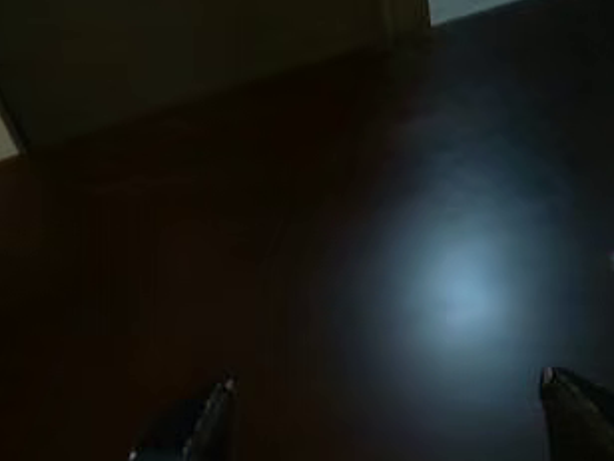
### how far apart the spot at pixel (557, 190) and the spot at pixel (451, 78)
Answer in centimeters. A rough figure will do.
13 cm

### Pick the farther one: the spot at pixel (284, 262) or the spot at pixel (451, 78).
The spot at pixel (451, 78)

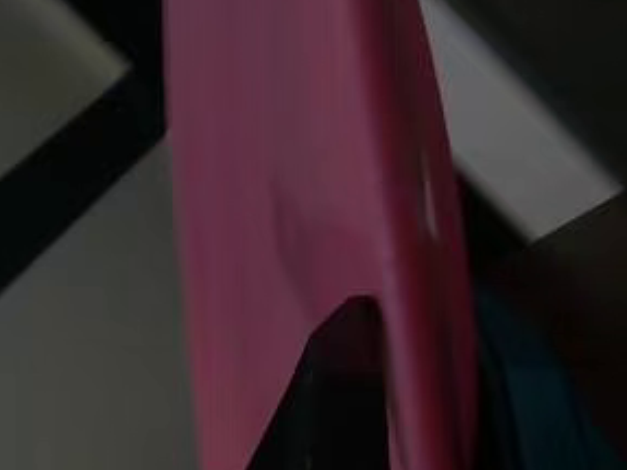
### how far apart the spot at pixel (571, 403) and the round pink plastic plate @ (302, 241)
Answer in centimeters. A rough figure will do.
7 cm

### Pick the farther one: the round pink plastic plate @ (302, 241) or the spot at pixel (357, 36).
The round pink plastic plate @ (302, 241)

